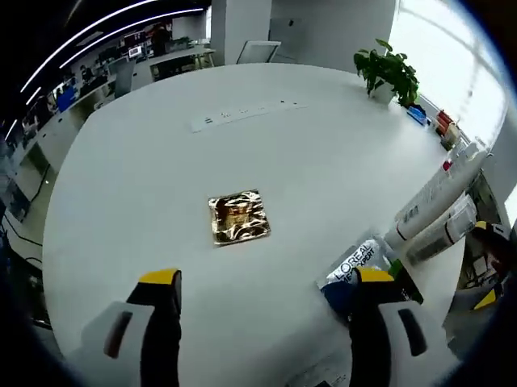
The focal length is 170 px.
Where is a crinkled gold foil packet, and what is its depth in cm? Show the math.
Pixel: (238, 217)
Edges: (211, 223), (264, 212)
Size in pixels = √((264 − 211)² + (223 − 212)²) = 54 px
Physical size ≈ 6.4 cm
Depth = focal length × physical size / size in pixels = 170 × 6.4 / 54 = 20.1 cm
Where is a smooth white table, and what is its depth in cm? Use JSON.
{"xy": [145, 177], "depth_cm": 22.1}
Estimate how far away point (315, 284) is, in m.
0.155
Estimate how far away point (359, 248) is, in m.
0.177
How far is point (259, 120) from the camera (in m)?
0.329
